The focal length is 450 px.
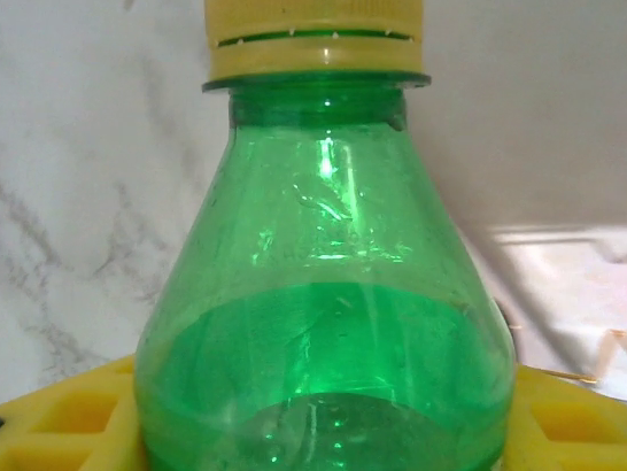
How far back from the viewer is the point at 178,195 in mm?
281

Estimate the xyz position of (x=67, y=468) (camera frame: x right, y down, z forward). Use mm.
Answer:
(-32, 31, 59)

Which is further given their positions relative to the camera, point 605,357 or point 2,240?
point 605,357

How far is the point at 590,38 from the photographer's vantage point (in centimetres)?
27.3

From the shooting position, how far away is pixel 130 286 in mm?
261

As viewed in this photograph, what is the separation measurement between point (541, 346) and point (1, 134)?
588mm

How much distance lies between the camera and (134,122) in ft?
0.88

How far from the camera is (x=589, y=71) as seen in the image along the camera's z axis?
290 millimetres

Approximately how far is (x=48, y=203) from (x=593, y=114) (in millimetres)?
353

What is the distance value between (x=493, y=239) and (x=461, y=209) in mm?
56

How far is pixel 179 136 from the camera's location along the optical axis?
0.932ft

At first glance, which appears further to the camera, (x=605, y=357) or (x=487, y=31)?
(x=605, y=357)

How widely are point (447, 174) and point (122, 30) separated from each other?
0.31 metres

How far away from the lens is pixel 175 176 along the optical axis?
0.28 m

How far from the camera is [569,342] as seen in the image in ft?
1.95

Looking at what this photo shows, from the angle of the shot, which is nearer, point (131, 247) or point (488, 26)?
point (131, 247)

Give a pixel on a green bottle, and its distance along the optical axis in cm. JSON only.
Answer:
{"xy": [326, 340], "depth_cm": 5.8}

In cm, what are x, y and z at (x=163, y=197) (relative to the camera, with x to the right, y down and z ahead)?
(-9.2, -2.4, 27.6)
